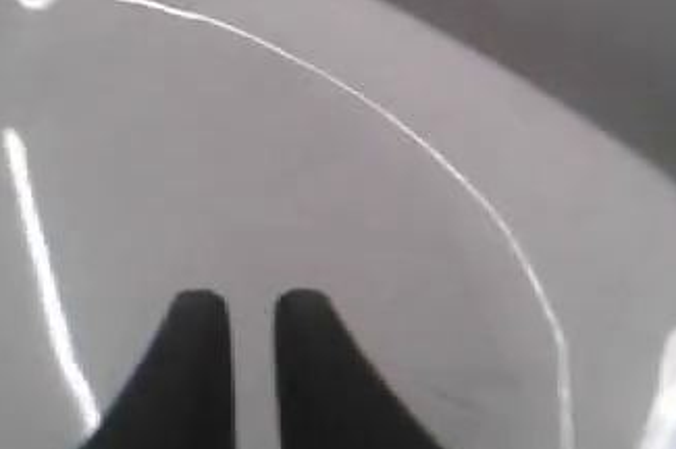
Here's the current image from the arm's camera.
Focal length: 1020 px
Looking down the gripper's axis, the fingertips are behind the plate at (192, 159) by 141 millimeters.
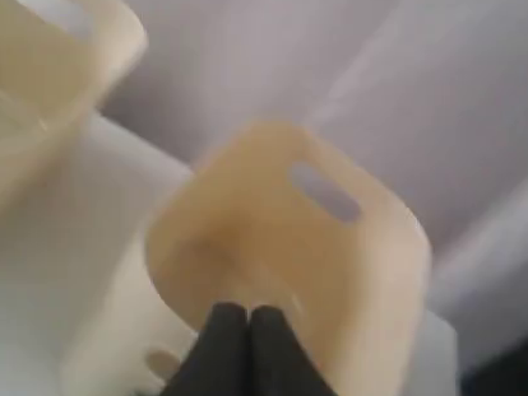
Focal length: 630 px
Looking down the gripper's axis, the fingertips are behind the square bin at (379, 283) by 328 millimeters.
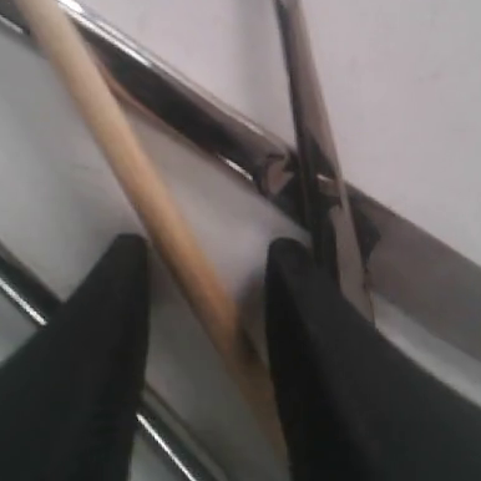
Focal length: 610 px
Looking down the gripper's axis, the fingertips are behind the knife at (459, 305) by 6 millimeters.
